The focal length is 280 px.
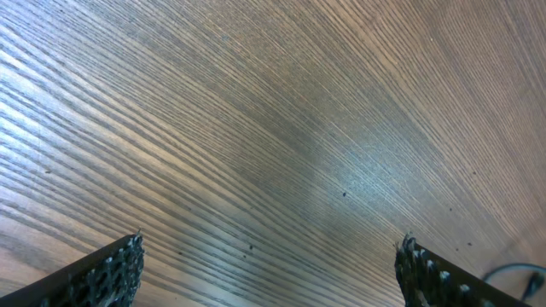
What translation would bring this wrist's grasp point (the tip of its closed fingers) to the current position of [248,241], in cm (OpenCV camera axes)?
(-2.0, 4.0, 13.6)

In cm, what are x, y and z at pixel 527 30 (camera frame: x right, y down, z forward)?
(21.4, -10.4, 23.1)

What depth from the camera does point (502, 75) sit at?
24.1 cm

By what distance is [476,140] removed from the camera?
0.263 meters

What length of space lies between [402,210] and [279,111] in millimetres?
166

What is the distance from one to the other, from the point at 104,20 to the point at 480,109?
29.9cm

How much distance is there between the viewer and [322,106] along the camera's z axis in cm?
20.3

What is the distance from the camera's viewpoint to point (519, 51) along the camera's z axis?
0.778 ft

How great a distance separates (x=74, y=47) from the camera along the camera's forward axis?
0.486ft

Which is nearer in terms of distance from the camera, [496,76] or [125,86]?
[125,86]

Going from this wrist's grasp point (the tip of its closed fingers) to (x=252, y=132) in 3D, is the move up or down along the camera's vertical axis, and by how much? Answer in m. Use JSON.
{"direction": "up", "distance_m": 0.049}

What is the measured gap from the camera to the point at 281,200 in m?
0.225

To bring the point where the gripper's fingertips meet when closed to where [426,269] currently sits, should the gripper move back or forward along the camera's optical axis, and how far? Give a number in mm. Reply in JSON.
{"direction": "back", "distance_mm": 17}

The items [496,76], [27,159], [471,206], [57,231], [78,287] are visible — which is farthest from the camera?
[471,206]

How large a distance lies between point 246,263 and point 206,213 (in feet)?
0.208

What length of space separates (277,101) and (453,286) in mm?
149

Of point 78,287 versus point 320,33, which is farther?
point 320,33

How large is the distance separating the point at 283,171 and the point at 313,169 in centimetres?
2.5

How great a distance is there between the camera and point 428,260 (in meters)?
0.078

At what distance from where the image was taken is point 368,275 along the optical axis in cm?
29.5

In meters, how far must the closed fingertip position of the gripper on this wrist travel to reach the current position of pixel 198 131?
0.113

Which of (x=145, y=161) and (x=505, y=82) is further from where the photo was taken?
(x=505, y=82)

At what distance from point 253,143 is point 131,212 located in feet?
0.321

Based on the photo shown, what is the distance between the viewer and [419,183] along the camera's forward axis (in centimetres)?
26.3

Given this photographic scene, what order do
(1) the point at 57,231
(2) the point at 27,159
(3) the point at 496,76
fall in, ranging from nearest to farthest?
(2) the point at 27,159
(1) the point at 57,231
(3) the point at 496,76

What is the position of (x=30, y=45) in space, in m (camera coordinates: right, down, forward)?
(-0.127, -0.056, 0.143)

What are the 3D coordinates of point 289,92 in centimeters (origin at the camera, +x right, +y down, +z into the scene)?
(1.1, -4.3, 19.2)
